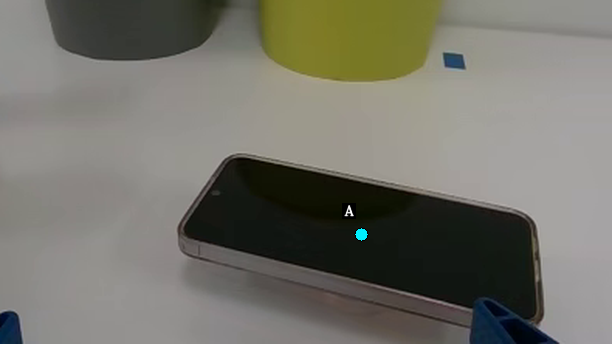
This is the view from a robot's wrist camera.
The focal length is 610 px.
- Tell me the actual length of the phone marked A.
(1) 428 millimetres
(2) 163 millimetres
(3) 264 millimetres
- 2
